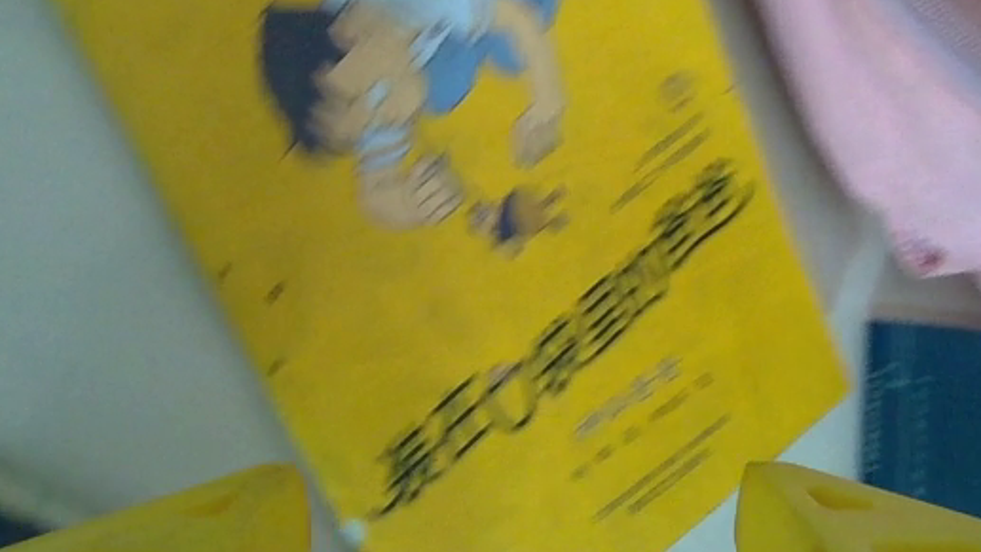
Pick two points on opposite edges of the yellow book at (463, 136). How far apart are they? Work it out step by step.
Physical size ≈ 14.3 cm
Edges: (209, 277), (704, 4)
Apparent size = √((704 - 209)² + (277 - 4)²) = 565 px
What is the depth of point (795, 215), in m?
0.239
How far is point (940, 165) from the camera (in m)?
0.213
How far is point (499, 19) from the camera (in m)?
0.181
